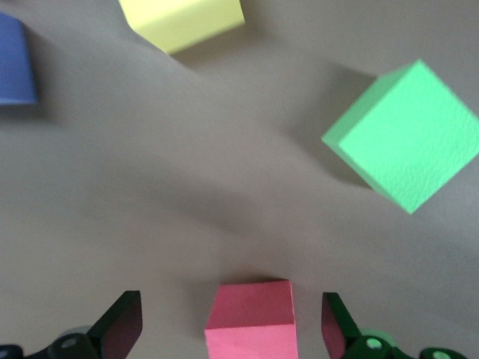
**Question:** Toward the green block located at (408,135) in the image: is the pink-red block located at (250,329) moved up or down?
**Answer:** up

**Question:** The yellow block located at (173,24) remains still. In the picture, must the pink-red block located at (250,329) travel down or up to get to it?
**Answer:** up

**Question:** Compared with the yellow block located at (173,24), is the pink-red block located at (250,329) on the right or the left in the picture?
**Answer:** right

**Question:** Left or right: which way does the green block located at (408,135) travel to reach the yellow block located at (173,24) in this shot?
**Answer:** left

